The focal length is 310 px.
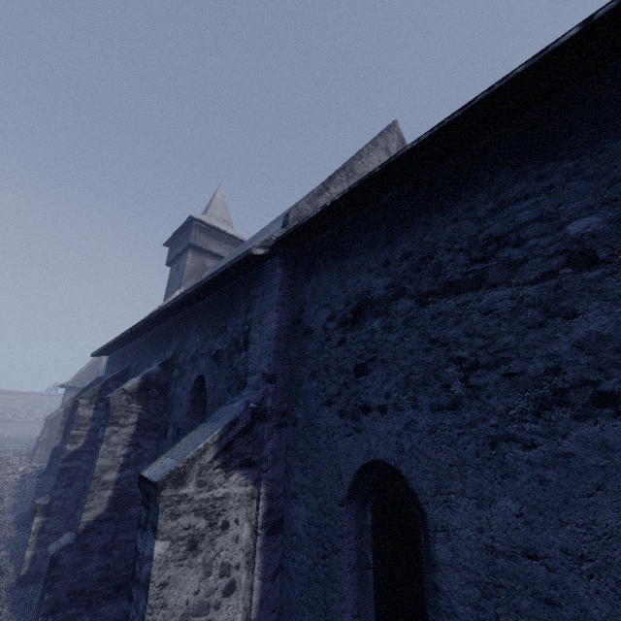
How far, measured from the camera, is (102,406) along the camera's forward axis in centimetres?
1009

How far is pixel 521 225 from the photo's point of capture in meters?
2.71

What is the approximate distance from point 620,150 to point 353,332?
2.78 m

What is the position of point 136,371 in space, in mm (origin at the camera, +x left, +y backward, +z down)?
(5640, -10055, 1964)

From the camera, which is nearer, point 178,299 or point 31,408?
point 178,299

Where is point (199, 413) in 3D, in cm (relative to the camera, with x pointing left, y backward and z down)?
(232, -650, 216)

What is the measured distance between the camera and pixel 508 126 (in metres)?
3.00

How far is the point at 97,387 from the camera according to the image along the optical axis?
10.1m

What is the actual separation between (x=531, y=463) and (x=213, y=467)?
3183 mm

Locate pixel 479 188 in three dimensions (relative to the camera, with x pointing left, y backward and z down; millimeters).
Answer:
(-1679, -3078, -1207)

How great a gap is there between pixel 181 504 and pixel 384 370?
8.69 feet

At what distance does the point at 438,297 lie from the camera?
3.14 m

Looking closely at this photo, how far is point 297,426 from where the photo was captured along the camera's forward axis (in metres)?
4.24

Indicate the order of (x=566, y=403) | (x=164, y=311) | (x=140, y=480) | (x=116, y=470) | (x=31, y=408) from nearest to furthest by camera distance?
(x=566, y=403) < (x=140, y=480) < (x=116, y=470) < (x=164, y=311) < (x=31, y=408)

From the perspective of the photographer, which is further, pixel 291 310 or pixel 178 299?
pixel 178 299

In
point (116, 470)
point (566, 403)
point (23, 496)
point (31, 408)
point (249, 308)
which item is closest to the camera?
point (566, 403)

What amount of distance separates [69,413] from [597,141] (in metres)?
17.7

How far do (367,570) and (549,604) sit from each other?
1.72m

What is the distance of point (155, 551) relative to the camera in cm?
312

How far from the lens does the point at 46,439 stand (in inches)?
1137

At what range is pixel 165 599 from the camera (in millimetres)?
3078

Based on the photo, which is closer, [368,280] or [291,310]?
[368,280]

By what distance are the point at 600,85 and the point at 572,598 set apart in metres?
3.74
